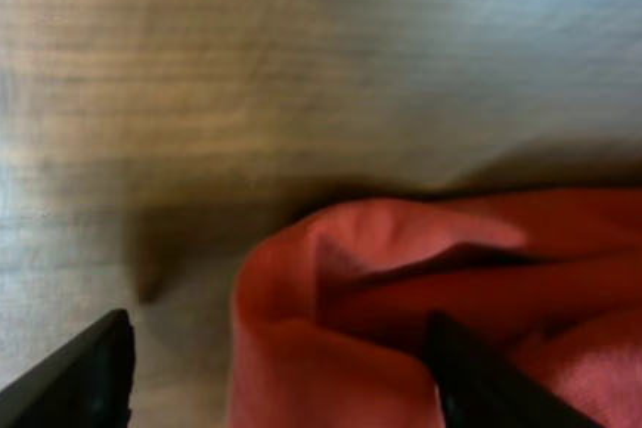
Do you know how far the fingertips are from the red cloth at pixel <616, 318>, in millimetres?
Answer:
70
